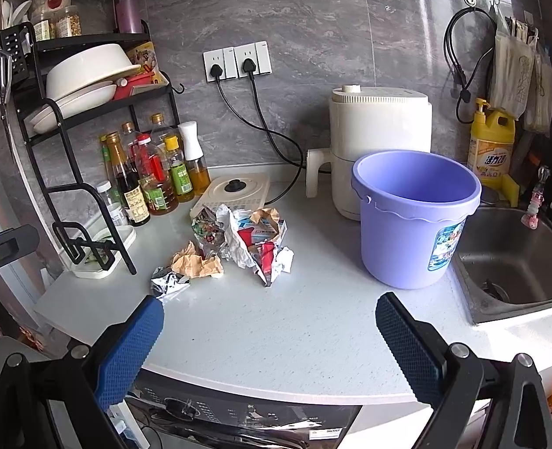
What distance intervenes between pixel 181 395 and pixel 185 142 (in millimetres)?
595

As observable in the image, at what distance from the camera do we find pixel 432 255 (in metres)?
0.317

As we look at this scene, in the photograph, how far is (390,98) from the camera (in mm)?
389

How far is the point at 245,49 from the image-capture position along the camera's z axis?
56.9 cm

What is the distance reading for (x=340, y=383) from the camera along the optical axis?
0.892 feet

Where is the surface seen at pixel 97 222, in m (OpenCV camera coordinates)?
(-0.471, -0.004, 0.601)

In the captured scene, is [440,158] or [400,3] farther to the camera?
[400,3]

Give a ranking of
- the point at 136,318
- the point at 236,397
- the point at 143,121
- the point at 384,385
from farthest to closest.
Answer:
the point at 143,121 > the point at 236,397 > the point at 384,385 > the point at 136,318

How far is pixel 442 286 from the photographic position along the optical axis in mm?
363

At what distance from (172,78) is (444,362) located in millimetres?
810

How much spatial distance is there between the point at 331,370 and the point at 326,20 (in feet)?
2.295

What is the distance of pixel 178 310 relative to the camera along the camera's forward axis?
1.305 ft

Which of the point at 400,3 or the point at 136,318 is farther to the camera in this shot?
the point at 400,3

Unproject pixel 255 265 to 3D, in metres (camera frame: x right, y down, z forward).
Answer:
(-0.031, 0.062, 0.407)

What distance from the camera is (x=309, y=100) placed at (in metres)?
0.629

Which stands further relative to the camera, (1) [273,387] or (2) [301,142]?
(2) [301,142]

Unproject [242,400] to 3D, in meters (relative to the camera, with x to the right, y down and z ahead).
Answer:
(-0.047, 0.253, 0.326)

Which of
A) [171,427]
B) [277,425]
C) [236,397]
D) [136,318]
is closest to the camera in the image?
[136,318]

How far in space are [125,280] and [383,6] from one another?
84.5 centimetres

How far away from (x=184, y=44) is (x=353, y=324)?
2.479 feet

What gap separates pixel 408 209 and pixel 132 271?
1.607ft

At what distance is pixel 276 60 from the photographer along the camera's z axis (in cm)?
58.2

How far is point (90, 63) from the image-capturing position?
0.321 metres
